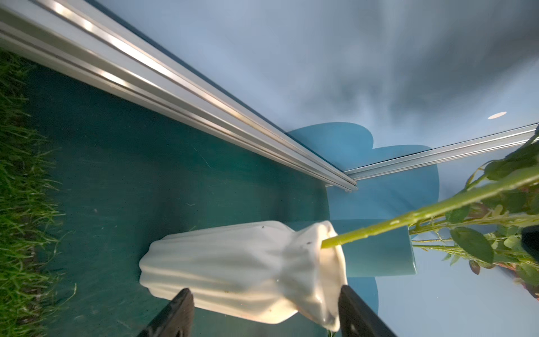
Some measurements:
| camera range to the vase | 11.0 centimeters. |
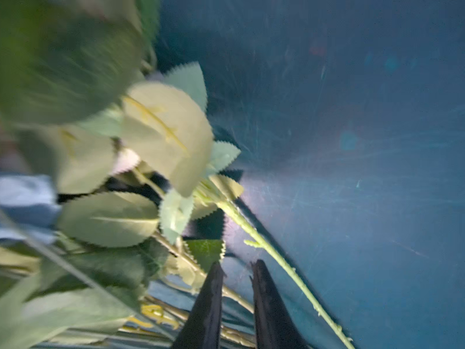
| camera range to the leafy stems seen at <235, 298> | 15.7 centimeters. |
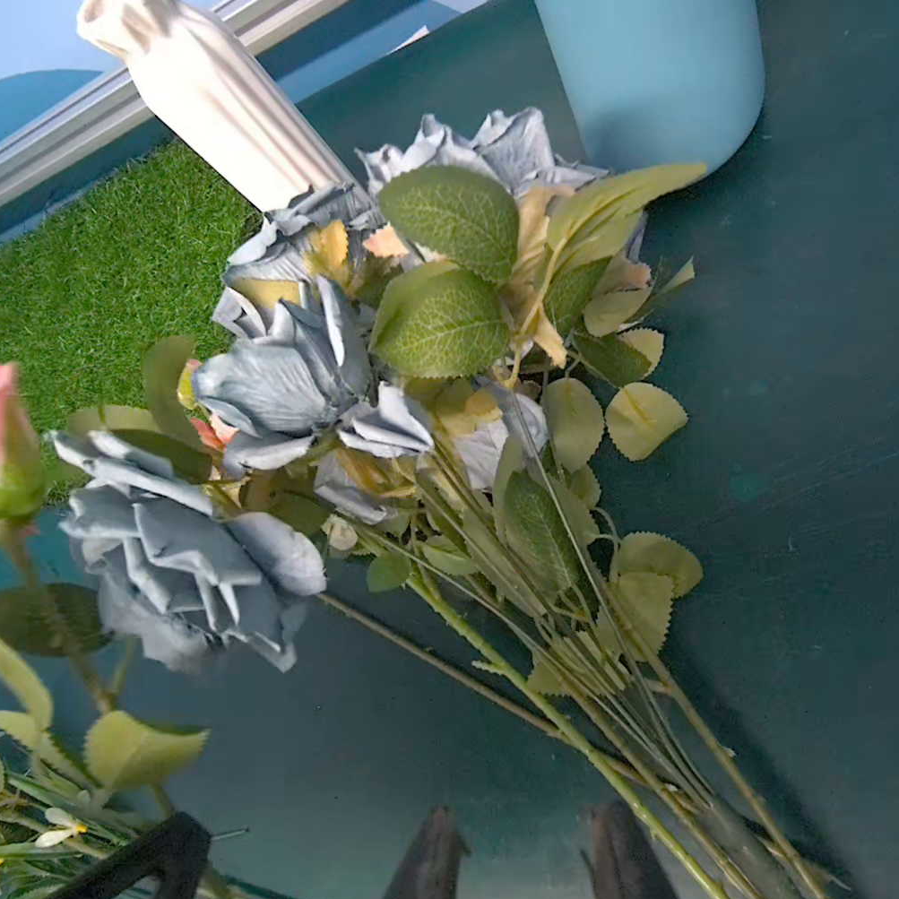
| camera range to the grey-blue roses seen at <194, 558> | 19.0 centimeters. |
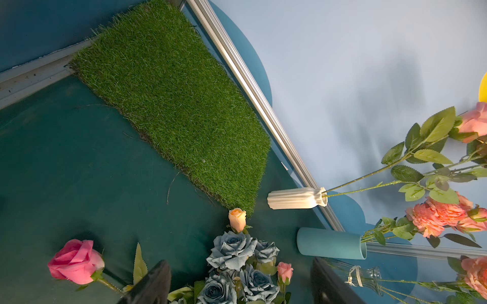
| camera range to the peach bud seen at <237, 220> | 41.3 centimeters. |
